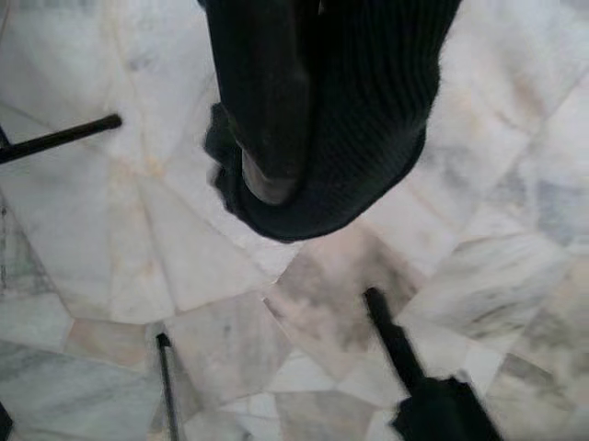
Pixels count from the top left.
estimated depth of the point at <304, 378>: 951 mm
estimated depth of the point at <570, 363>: 986 mm
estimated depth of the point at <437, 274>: 831 mm
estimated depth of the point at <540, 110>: 708 mm
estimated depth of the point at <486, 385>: 1001 mm
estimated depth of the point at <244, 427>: 1016 mm
